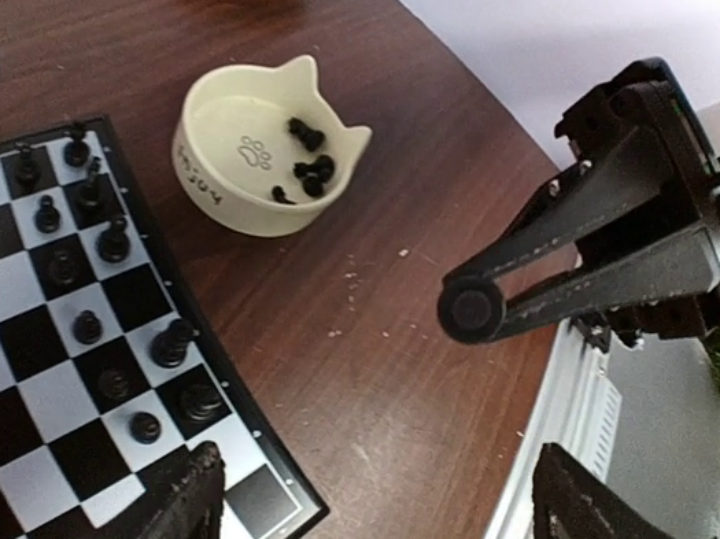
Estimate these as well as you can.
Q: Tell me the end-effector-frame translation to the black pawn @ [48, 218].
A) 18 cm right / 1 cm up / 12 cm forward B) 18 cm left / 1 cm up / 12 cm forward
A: B
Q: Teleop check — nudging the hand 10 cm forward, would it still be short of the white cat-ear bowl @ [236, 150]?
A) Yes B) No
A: A
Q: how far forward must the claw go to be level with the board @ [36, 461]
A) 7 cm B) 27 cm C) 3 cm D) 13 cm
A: C
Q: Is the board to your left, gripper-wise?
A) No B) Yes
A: B
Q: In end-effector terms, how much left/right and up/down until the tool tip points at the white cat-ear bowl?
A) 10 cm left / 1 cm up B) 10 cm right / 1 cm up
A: A
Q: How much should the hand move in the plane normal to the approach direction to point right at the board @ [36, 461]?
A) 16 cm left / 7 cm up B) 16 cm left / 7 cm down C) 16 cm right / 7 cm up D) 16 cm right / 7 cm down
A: B
